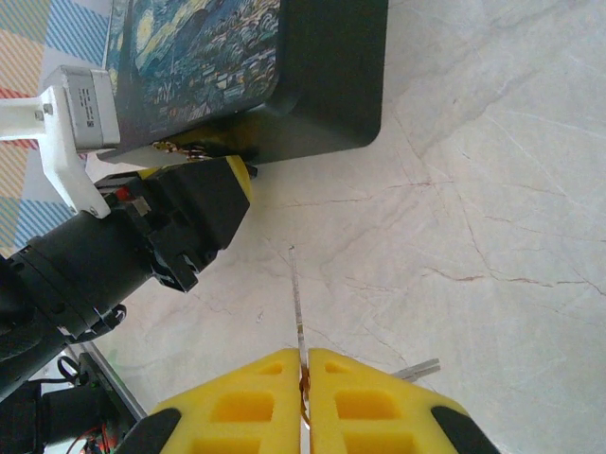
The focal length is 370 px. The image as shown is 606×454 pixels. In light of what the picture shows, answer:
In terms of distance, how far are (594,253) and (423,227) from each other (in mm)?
73

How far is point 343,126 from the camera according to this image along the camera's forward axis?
0.662 feet

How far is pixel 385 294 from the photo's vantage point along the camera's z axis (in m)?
0.211

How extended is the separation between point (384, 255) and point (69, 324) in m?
0.171

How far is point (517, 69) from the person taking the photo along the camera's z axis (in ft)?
0.568

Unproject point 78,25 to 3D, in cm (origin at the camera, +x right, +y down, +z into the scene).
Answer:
(-38.4, -35.5, 64.3)

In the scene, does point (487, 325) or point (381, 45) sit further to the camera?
point (381, 45)

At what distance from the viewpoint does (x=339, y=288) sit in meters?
0.235

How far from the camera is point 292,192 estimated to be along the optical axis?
0.272 metres

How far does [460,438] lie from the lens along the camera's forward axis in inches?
2.16

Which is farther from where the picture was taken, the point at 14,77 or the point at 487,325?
the point at 14,77

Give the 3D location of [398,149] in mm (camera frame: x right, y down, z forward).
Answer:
(57, -45, 214)

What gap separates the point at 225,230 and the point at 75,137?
0.310ft

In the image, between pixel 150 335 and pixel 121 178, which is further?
pixel 150 335

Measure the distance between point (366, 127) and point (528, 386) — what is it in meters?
0.151

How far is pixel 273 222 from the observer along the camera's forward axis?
0.284 metres

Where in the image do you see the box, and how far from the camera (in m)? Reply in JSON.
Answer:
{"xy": [322, 85], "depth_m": 0.181}

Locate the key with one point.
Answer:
[297,293]

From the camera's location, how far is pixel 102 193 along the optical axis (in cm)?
21.6
